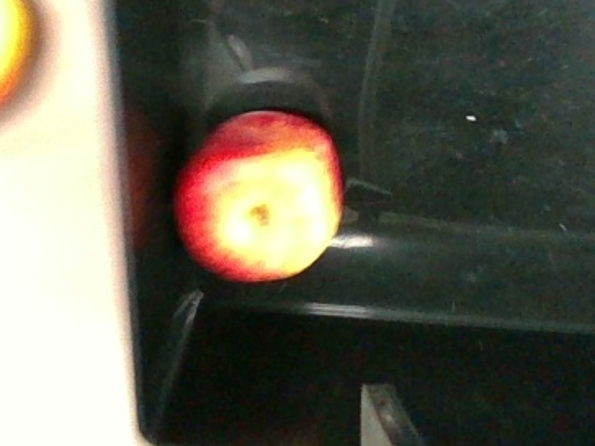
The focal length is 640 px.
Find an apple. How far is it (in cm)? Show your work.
Position in the image: (259, 191)
Edges: (259, 111), (259, 281)
Size in pixels = 281 - 111 = 170 px
Actual size ≈ 7.7 cm
Distance = focal length · actual size / size in pixels = 640 · 7.7 / 170 = 29.0 cm
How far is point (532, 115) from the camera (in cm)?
29.3
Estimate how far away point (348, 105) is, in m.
0.303
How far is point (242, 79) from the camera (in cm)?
30.4
